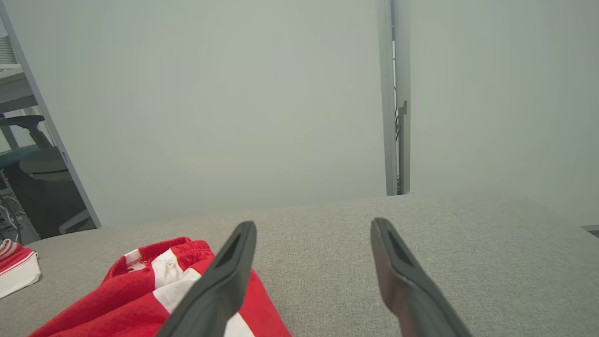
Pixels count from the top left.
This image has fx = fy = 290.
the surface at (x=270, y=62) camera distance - 75 cm
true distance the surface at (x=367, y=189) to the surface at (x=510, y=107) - 42 cm
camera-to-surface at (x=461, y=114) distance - 74 cm
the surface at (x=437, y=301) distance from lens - 7 cm
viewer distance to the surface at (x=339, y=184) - 83 cm
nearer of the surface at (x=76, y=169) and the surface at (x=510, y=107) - The surface at (x=510, y=107)
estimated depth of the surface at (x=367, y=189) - 83 cm
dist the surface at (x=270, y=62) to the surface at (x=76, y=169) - 70 cm
